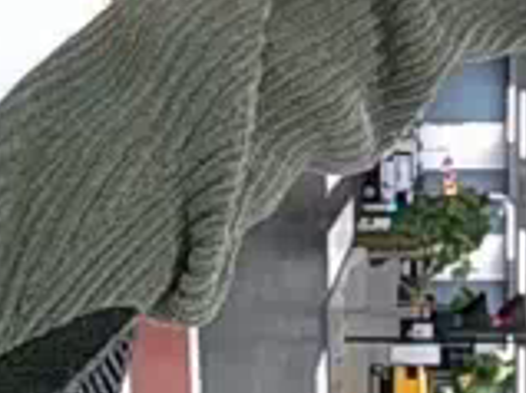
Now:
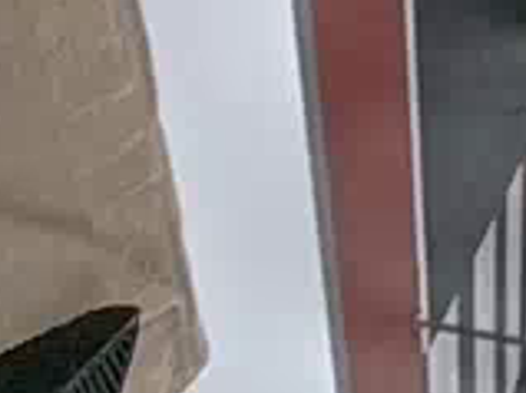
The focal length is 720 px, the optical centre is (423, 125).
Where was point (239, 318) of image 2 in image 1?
out of view
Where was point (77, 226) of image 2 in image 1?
out of view
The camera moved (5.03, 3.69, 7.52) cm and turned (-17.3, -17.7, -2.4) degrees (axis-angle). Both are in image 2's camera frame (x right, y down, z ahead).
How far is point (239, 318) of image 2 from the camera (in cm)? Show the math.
Match in image 1: out of view, so can't triangulate
Depth by eye ~ 53.8 cm
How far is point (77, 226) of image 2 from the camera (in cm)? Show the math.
Match in image 1: out of view, so can't triangulate
Depth by eye ~ 36.8 cm
